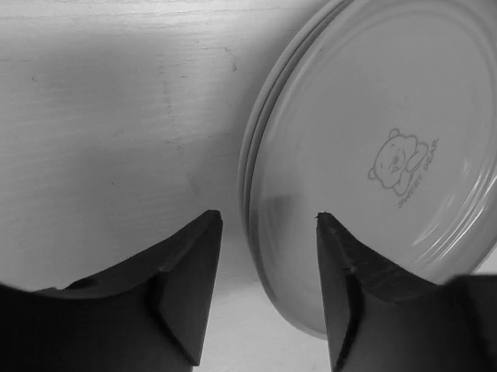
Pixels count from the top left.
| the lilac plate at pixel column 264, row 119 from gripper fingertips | 4.2cm |
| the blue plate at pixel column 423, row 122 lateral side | right |
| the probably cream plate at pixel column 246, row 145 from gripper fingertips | 3.3cm |
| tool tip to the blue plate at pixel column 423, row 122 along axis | 6.7cm |
